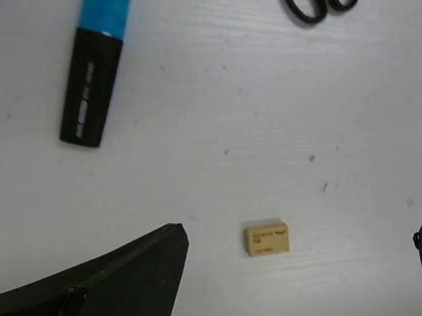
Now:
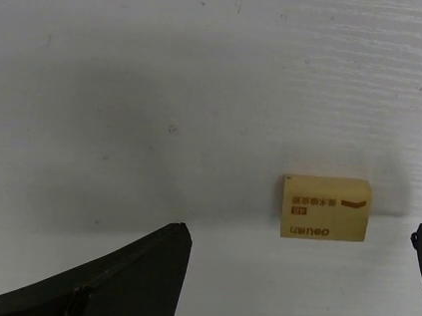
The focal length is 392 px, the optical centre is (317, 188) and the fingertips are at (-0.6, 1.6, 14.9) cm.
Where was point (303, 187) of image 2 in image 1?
[256, 229]
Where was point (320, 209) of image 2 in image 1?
[266, 238]
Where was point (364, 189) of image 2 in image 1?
[283, 225]
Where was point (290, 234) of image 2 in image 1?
[255, 254]
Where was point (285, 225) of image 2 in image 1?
[251, 250]
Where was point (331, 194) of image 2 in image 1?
[269, 230]
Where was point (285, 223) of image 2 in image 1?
[251, 249]
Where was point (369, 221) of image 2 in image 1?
[289, 240]
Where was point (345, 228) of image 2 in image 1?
[279, 245]
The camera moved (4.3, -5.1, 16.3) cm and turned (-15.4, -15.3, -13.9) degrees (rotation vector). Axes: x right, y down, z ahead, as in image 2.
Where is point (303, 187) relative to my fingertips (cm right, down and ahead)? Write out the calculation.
In image 1: (256, 229)
Lens distortion: small
Corrected for the turn = (256, 229) rotated by (15.4, 15.3, 13.9) degrees = (366, 120)
Shift in y = 120 − 187 = -67 px
Pixels from centre = 120 − 188 = -68 px
Depth = (focal length × move down − pixels from centre × move ahead) / shift = (392 × (-5.1) − (-68) × 16.3) / (-67) = (-1999.2 − (-1108.4)) / (-67) = -890.8 / (-67) = 13.3 cm
Right of the camera = (x − centre x) × depth / focal length = (303 − 317) × 13.3 / 392 = -0.5 cm
Down from the camera = (y − centre y) × depth / focal length = (187 − 188) × 13.3 / 392 = 0.0 cm
From the fingertips = (right, down, depth) − fingertips = (-0.5, 0.0, 13.3) − (-0.6, 1.6, 14.9) = (0.1, -1.6, -1.6) cm
Would closing now pinch that exact spot? no
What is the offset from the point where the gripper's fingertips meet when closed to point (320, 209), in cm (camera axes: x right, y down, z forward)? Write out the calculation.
In image 1: (266, 238)
Lens distortion: small
Corrected for the turn = (266, 238) rotated by (15.4, 15.3, 13.9) degrees = (373, 131)
Shift in y = 131 − 209 = -78 px
Pixels from centre = 131 − 188 = -57 px
Depth = (focal length × move down − pixels from centre × move ahead) / shift = (392 × (-5.1) − (-57) × 16.3) / (-78) = (-1999.2 − (-929.1)) / (-78) = -1070.1 / (-78) = 13.7 cm
Right of the camera = (x − centre x) × depth / focal length = (320 − 317) × 13.7 / 392 = 0.1 cm
Down from the camera = (y − centre y) × depth / focal length = (209 − 188) × 13.7 / 392 = 0.7 cm
From the fingertips = (right, down, depth) − fingertips = (0.1, 0.7, 13.7) − (-0.6, 1.6, 14.9) = (0.7, -0.9, -1.2) cm
Would closing now pinch that exact spot? maybe
